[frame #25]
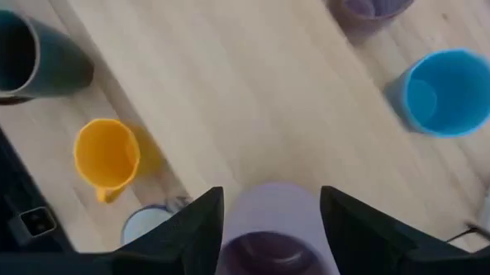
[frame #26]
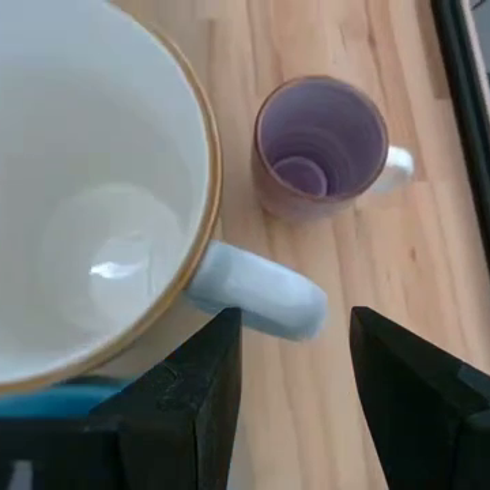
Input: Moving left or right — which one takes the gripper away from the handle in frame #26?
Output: left
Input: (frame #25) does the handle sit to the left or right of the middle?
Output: left
